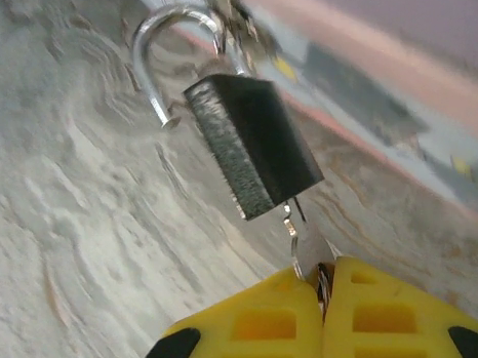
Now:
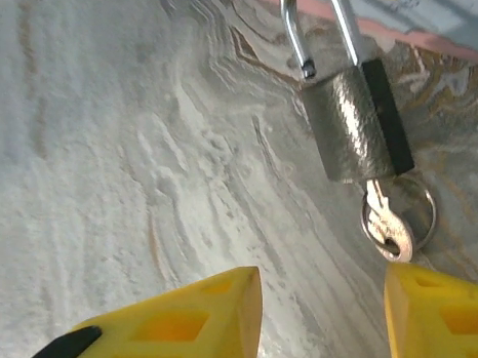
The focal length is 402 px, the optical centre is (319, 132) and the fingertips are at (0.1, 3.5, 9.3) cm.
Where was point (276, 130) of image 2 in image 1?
[181, 154]
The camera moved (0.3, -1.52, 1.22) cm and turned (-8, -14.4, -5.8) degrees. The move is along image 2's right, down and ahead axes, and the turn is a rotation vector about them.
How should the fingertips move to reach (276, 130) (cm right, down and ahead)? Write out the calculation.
Match in image 1: (181, 154)
Lens distortion: small
Without the rotation = (181, 154) rotated by (8, 14.4, 5.8) degrees = (288, 89)
Parallax in y = 89 - 130 = -41 px
Pixels from centre = 89 - 132 = -43 px
Depth = (focal length * move down - pixels from centre * move ahead) / parallax = (402 * (-1.52) - (-43) * 1.22) / (-41) = (-611.04 - (-52.46)) / (-41) = -558.58 / (-41) = 13.6 cm
Right of the camera = (x - centre x) * depth / focal length = (276 - 319) * 13.6 / 402 = -1.5 cm
Down from the camera = (y - centre y) * depth / focal length = (130 - 132) * 13.6 / 402 = -0.1 cm
From the fingertips = (right, down, depth) - fingertips = (-1.5, -0.1, 13.6) - (0.1, 3.5, 9.3) = (-1.6, -3.6, 4.3) cm
Would the fingertips close on that exact spot? no
